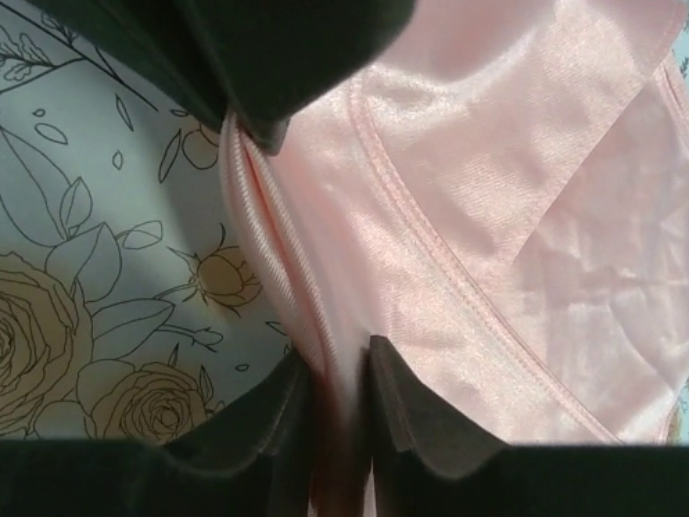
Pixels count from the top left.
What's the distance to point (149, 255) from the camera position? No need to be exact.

130 millimetres

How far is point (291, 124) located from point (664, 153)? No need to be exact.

203 millimetres

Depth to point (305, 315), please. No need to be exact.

121 millimetres

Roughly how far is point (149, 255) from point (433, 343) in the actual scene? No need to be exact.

95 millimetres

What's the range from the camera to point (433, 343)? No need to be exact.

180 millimetres

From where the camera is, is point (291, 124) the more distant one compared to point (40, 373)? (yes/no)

yes

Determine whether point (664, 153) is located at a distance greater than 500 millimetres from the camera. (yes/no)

no

